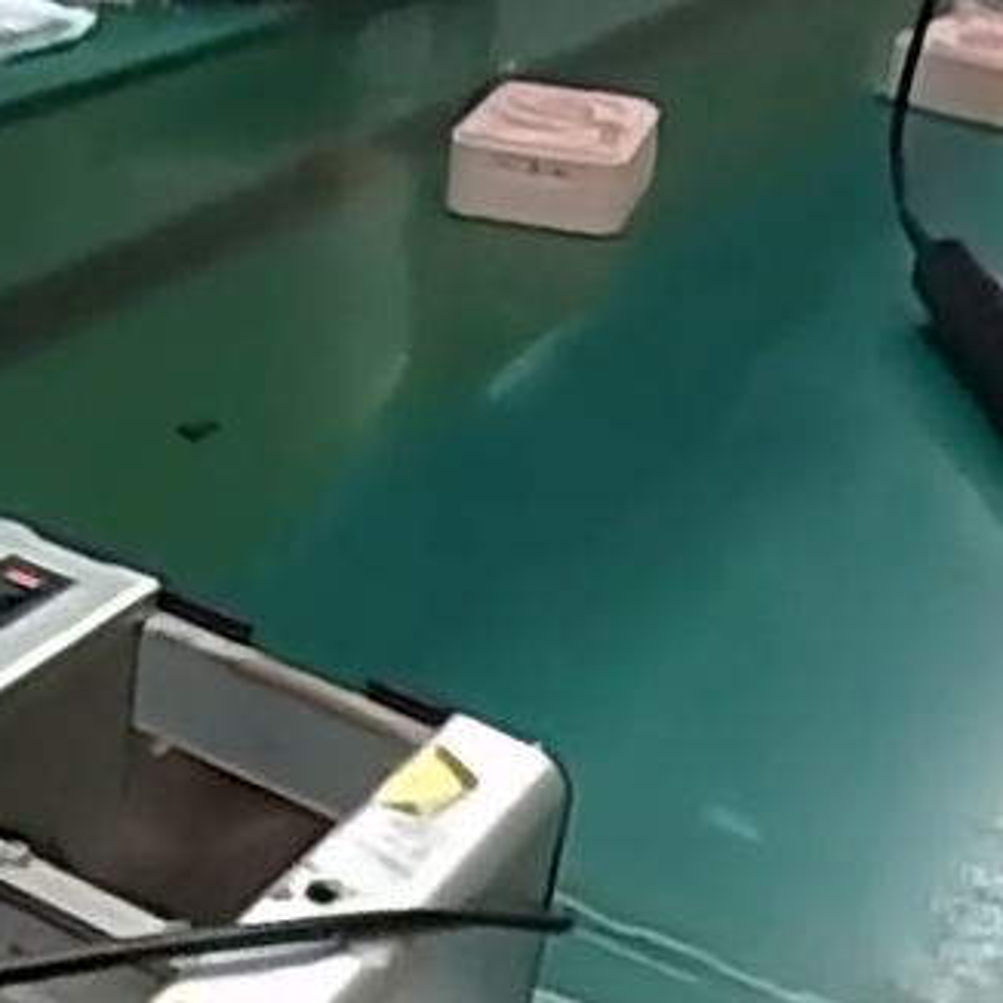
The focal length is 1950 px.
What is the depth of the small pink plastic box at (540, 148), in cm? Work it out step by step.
Endpoints: (450, 140), (655, 170)
Actual size ≈ 11.4 cm
Apparent size = √((655 − 450)² + (170 − 140)²) = 207 px
Distance from the camera = focal length × actual size / apparent size = 1950 × 11.4 / 207 = 107.4 cm
